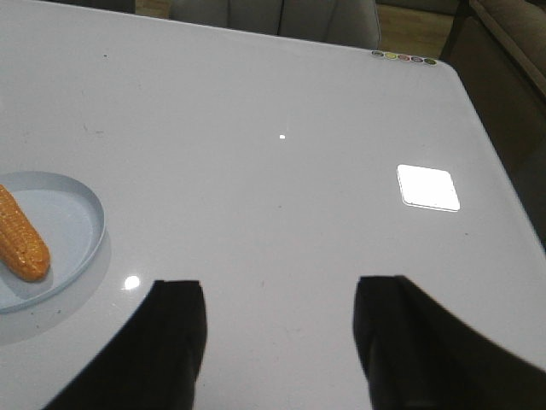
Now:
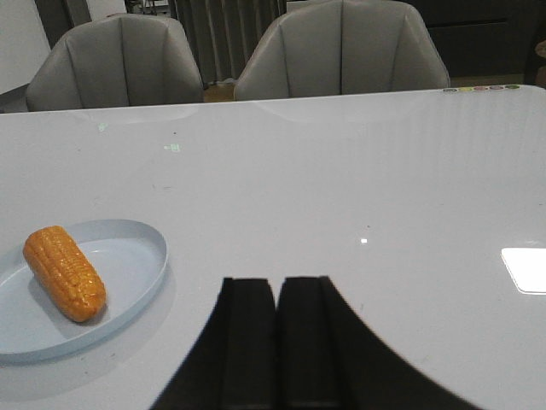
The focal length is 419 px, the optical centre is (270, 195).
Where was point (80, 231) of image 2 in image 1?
[15, 179]
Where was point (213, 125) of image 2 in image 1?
[147, 52]
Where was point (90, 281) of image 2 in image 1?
[36, 248]
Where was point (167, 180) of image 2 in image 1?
[100, 123]
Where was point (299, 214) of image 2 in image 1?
[224, 185]
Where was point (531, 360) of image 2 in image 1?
hidden
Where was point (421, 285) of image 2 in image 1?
[309, 268]
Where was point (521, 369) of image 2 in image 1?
hidden
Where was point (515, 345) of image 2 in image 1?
hidden
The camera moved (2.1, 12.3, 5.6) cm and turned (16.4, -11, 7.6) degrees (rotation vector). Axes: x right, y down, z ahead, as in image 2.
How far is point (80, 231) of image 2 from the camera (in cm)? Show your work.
In image 1: (15, 179)
Lens distortion: small
Without the rotation = (15, 179) rotated by (-16.4, 11, -7.6) degrees = (115, 325)
Parallax in y = 325 - 231 = 94 px
Pixels from centre = 325 - 195 = 130 px
Depth = (focal length · move down - pixels from centre · move ahead) / parallax = (419 · 12.3 - 130 · 5.6) / 94 = (5153.7 - 728) / 94 = 4425.7 / 94 = 47.1 cm
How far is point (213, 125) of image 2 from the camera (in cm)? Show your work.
In image 1: (147, 52)
Lens distortion: small
Without the rotation = (147, 52) rotated by (-16.4, 11, -7.6) degrees = (226, 191)
Parallax in y = 191 - 125 = 66 px
Pixels from centre = 191 - 195 = -4 px
Depth = (focal length · move down - pixels from centre · move ahead) / parallax = (419 · 12.3 - (-4) · 5.6) / 66 = (5153.7 - (-22.4)) / 66 = 5176.1 / 66 = 78.4 cm
